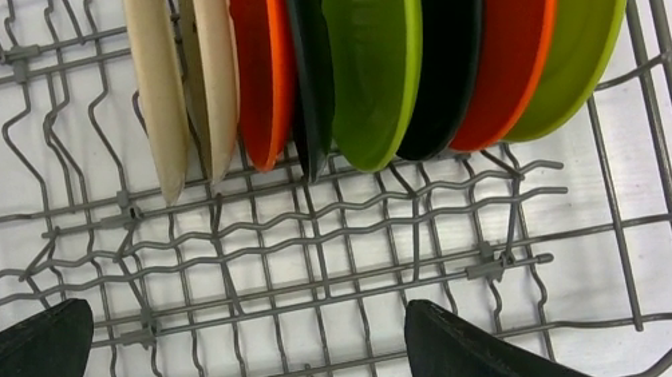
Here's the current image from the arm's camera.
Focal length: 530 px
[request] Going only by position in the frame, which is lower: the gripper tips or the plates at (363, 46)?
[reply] The gripper tips.
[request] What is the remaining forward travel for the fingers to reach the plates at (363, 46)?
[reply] 16.5 centimeters.
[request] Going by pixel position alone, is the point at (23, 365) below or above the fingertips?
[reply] Below.
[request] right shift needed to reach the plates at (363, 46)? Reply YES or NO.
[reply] YES.
